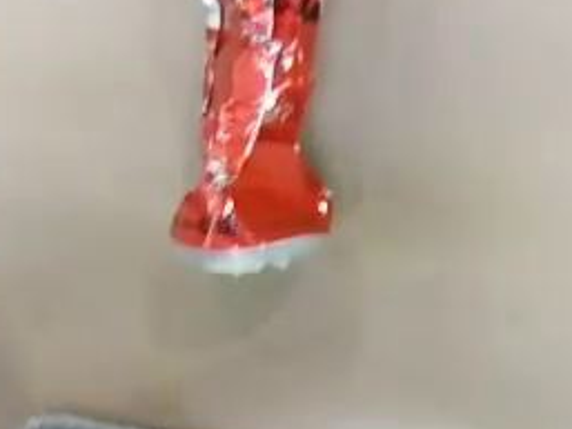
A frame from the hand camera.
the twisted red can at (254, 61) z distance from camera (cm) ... 22.8
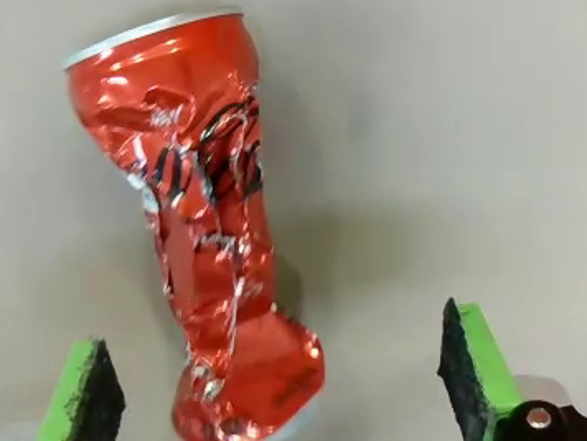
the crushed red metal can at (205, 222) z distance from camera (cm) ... 14.4
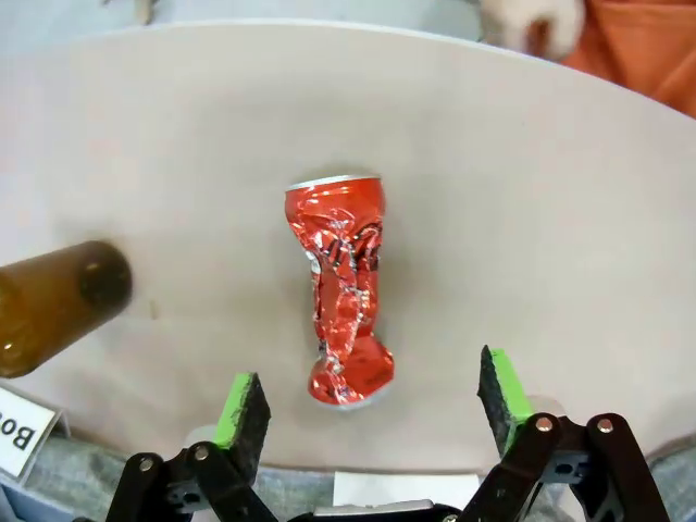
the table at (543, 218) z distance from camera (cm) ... 22.9
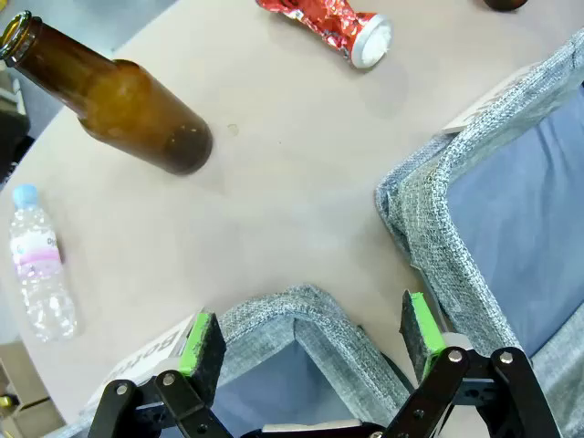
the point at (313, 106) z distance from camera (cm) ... 25.7
